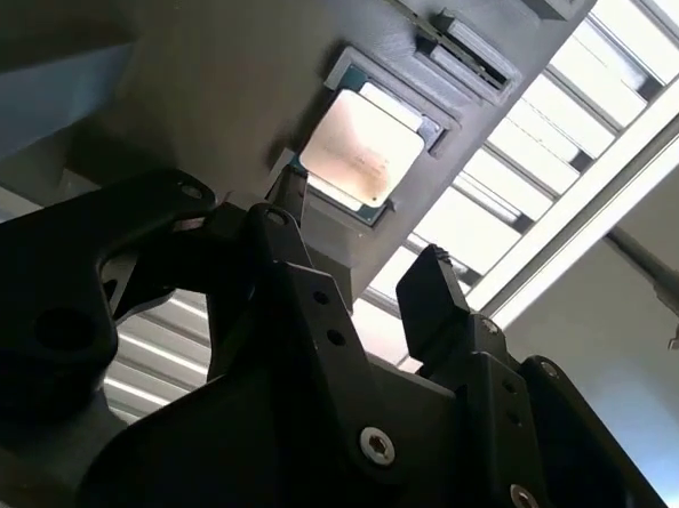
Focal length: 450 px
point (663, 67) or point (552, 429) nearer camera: point (552, 429)
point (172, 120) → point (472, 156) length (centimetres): 13.7
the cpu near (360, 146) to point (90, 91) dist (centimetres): 10.1
